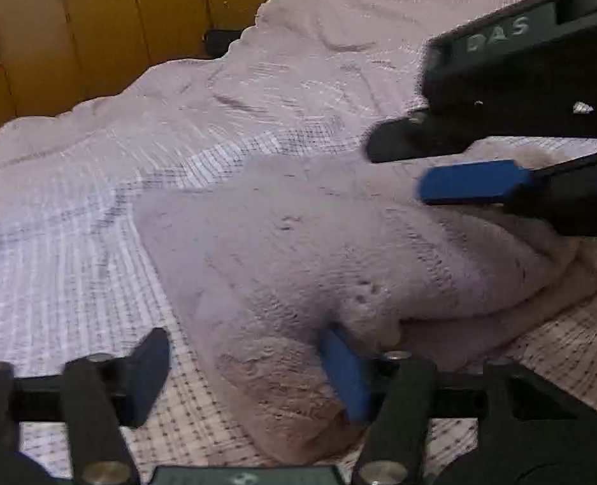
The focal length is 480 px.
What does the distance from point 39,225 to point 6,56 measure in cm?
255.0

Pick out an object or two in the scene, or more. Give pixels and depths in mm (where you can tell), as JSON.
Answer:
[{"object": "lilac checked sheet", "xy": [15, 237], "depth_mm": 342}, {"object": "fluffy pale pink garment", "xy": [321, 269]}]

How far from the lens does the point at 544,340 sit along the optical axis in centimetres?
19.3

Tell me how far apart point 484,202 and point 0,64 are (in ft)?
9.447

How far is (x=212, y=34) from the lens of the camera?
2.619m

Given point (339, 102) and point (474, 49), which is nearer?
point (474, 49)

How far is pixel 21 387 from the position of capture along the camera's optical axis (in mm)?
81

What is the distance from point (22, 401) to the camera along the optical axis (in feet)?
0.259

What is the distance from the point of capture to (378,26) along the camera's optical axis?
37.42 inches

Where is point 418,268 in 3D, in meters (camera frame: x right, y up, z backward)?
(0.042, -0.009, -0.160)

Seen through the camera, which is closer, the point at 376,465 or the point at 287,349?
the point at 376,465

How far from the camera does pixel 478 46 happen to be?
98 mm

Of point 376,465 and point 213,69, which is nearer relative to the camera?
point 376,465

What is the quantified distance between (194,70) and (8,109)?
1827 millimetres

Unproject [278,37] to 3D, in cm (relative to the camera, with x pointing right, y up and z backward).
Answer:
(-4.7, 56.4, -120.8)

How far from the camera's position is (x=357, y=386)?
0.099 metres

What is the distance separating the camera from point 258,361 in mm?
141

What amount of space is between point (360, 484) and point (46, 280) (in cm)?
29.7
